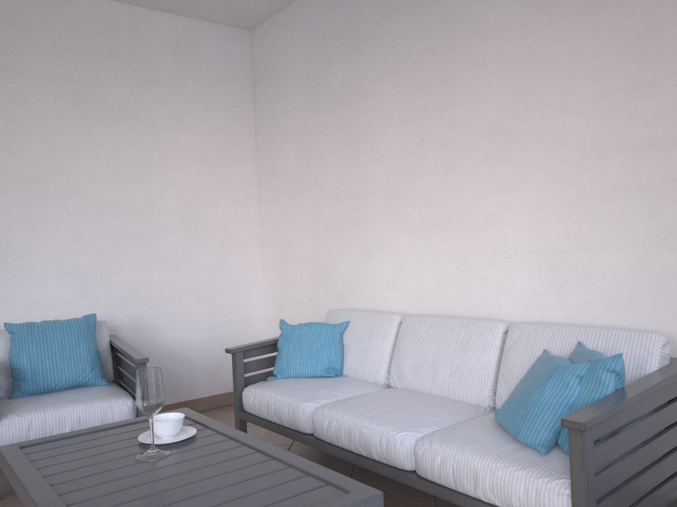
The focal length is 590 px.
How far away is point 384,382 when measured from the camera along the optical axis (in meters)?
3.09

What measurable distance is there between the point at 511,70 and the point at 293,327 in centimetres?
180

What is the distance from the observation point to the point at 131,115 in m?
4.04

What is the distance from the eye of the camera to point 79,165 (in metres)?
3.82

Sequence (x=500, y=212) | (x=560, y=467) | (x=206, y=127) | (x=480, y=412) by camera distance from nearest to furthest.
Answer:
1. (x=560, y=467)
2. (x=480, y=412)
3. (x=500, y=212)
4. (x=206, y=127)

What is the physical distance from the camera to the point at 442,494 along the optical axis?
210 cm

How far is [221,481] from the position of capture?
167 cm

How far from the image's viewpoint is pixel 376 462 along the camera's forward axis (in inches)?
94.0

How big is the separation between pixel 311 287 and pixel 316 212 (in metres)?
0.53

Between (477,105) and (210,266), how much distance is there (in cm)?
234

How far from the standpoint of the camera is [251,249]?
4579 mm

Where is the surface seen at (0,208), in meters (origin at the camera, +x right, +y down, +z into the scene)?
(-2.04, -0.27, 3.54)

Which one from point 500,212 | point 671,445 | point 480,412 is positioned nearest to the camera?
point 671,445

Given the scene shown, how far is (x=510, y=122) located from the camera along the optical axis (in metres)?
2.77

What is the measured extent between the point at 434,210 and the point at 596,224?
0.91 metres

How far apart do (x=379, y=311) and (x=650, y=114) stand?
166 centimetres

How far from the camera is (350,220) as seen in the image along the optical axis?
3733 mm

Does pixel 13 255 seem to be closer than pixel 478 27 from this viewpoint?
No

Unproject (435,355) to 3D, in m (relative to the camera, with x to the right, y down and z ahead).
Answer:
(0.47, 0.49, 2.82)

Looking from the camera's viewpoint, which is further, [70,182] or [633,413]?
[70,182]

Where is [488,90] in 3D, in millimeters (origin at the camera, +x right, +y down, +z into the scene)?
(731, -799, 2861)

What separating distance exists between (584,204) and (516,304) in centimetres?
57

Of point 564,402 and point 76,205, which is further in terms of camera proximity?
point 76,205
